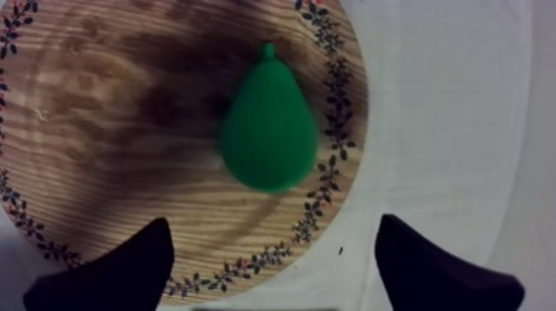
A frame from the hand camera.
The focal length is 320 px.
The range from the camera to the board seen at (116, 107) is 19.6 cm.
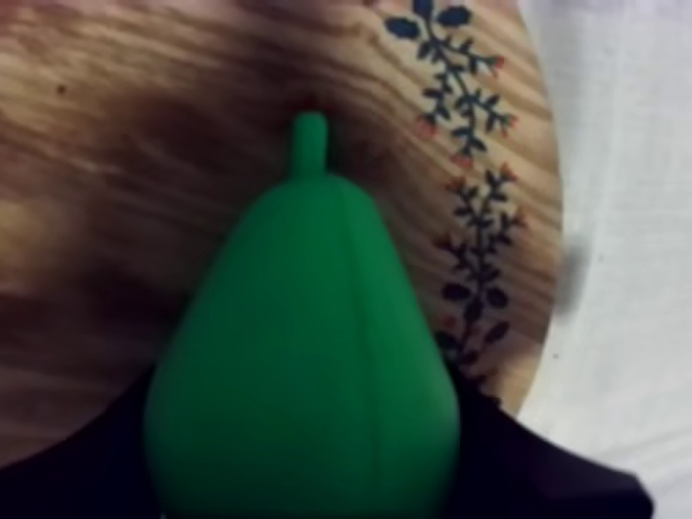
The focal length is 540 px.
The range from the camera to point (575, 374) is 15.8 cm.
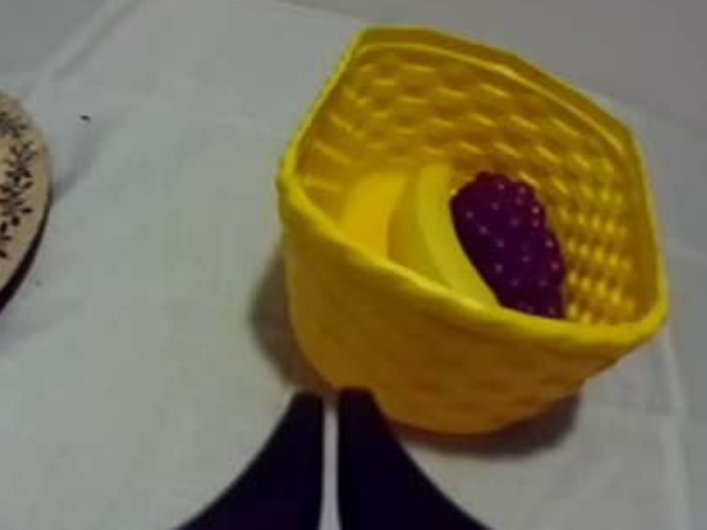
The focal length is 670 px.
The range from the camera to point (78, 214) is 36.0 cm.
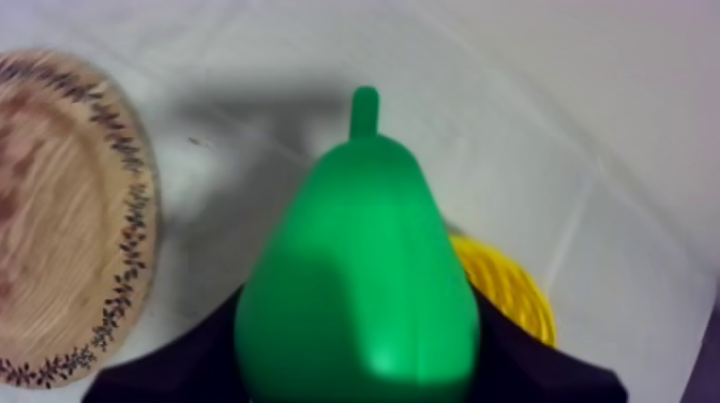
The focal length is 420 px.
The range from the camera to the yellow basket seen at (511, 292) is 33.1 cm.
